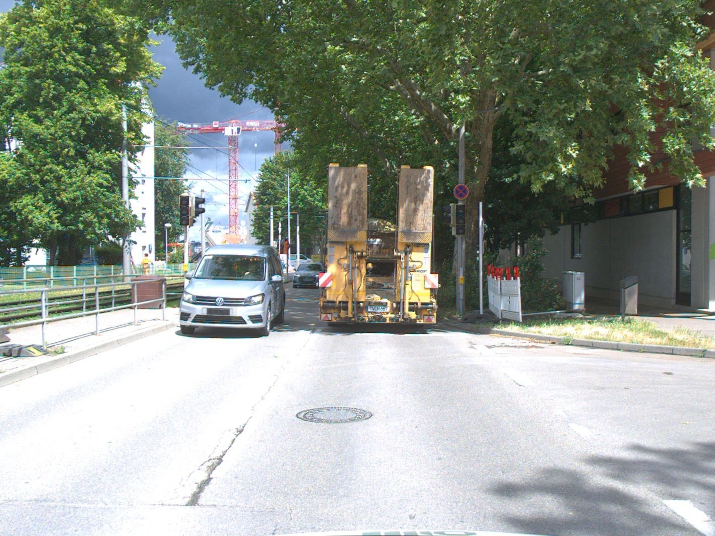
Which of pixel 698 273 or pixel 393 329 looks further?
pixel 698 273

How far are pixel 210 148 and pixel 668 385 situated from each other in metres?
35.3

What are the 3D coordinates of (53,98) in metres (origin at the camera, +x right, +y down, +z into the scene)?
(-16.23, -8.65, 39.04)

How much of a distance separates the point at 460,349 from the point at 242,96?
11892 millimetres

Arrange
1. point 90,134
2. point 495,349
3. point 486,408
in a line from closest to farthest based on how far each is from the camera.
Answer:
point 486,408 → point 495,349 → point 90,134

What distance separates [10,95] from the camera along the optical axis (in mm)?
38574

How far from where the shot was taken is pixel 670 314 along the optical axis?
61.6ft

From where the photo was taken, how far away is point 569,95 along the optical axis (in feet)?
47.8

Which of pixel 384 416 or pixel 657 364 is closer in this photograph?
pixel 384 416

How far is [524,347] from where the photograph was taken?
1282 centimetres

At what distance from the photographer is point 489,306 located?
2070cm

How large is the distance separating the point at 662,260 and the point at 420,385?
1684cm

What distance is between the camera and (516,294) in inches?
808

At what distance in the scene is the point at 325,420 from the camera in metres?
7.02

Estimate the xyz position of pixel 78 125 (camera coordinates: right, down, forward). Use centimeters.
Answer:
(-1436, -701, 3768)

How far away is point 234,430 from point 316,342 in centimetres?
693

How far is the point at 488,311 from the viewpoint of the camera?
20069mm

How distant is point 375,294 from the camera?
51.6 ft

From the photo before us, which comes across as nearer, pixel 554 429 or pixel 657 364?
pixel 554 429

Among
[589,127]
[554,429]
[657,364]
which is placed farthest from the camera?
[589,127]

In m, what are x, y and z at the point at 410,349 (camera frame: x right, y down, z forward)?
(0.94, 1.36, 12.67)

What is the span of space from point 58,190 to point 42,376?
30.7m

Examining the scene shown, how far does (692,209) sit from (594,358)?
39.1 feet
